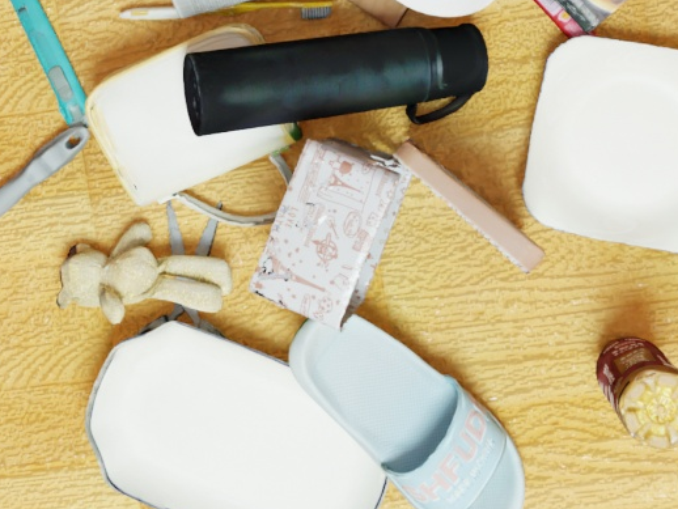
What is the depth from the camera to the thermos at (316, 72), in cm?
98.1
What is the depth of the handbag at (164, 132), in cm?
104.6
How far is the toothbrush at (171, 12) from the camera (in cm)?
105.7
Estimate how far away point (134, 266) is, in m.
1.015
